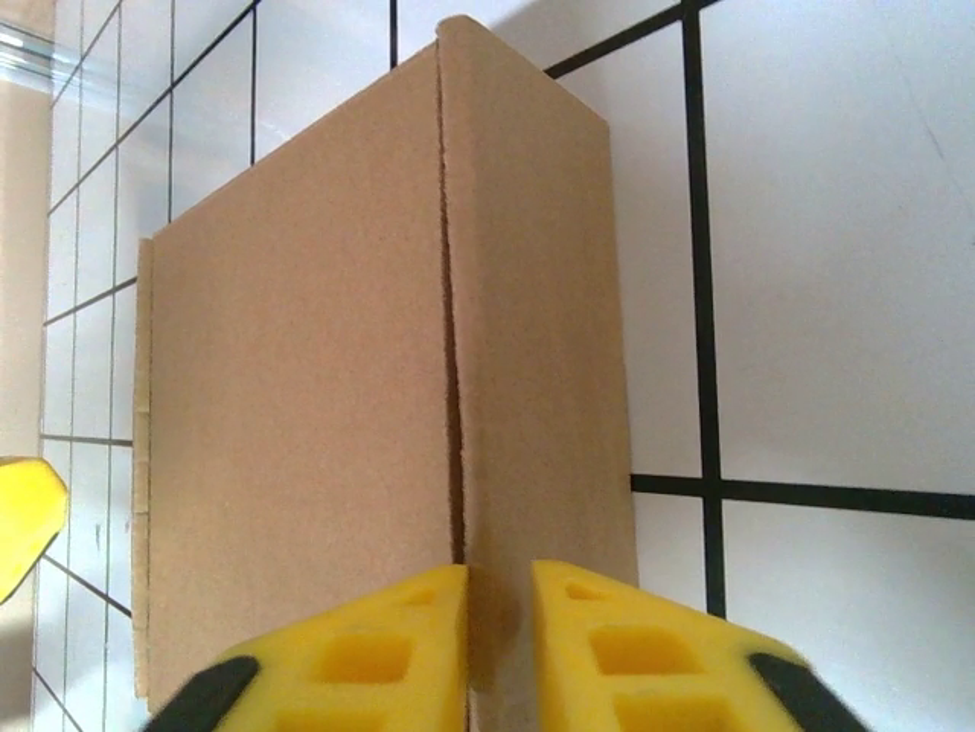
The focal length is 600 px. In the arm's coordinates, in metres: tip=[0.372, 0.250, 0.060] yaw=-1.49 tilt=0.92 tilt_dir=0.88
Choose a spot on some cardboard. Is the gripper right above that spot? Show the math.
Cardboard: pixel (384, 382)
Going straight down, the gripper lands at: (500, 594)
Error right in the picture ≈ -0.023 m
Error up in the picture ≈ 0.035 m
Picture right, in the arm's axes = (cos(yaw), sin(yaw)) = (cos(-1.49), sin(-1.49)) = (0.081, -0.997)
Picture up, in the arm's axes = (-sin(yaw), cos(yaw)) = (0.997, 0.081)
Move = error right · picture right + error up · picture up = -0.023 · (0.081, -0.997) + 0.035 · (0.997, 0.081) = (0.033, 0.026) m
New position = tip + move = (0.372, 0.250) + (0.033, 0.026) = (0.405, 0.276) m
Length of the move = √(0.033² + 0.026²) = 0.042 m
Lined up (within 0.02 m)? 0.042 ≥ 0.02, so no
